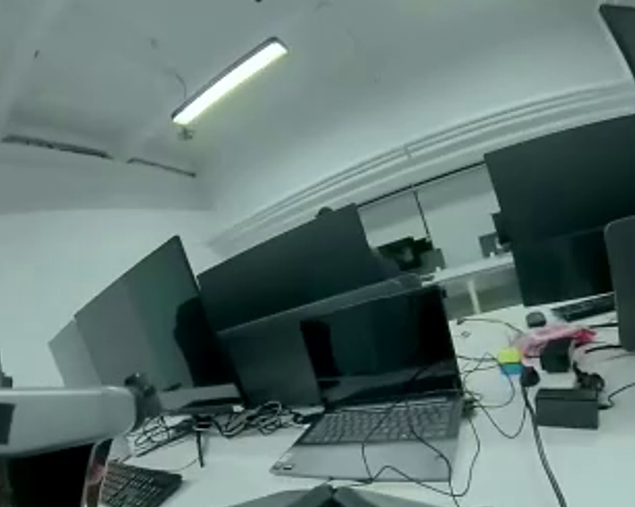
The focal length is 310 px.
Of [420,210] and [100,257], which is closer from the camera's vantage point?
[100,257]

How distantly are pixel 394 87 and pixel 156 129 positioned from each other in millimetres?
2477

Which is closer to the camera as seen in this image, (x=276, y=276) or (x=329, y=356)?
(x=329, y=356)

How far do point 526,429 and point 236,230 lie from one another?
12.791 feet

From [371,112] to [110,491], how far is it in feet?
11.491

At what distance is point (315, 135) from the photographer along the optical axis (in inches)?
137.94

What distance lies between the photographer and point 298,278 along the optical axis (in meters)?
0.885

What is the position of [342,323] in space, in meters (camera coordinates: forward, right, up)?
(0.612, 0.050, -0.139)

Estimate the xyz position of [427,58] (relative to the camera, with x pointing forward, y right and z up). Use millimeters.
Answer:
(2926, 1036, 1968)

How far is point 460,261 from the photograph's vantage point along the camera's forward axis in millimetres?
3246

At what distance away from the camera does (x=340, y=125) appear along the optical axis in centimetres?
336.9

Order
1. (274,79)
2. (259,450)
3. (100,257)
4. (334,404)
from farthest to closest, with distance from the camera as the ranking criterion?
(274,79) → (100,257) → (334,404) → (259,450)

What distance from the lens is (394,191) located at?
3530 millimetres

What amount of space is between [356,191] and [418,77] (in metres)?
1.309

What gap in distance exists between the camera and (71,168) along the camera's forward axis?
288.4 centimetres

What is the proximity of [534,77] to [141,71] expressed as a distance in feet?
11.555

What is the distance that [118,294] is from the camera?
0.684m

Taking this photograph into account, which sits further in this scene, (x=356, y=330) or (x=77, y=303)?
(x=77, y=303)

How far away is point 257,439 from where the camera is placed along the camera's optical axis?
60.8 cm

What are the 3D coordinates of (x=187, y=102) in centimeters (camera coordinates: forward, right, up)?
(256.0, -107.8, 130.7)

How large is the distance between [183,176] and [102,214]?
4.688ft

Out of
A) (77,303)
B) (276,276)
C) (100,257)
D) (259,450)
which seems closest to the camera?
(259,450)

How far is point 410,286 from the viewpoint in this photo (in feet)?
1.961
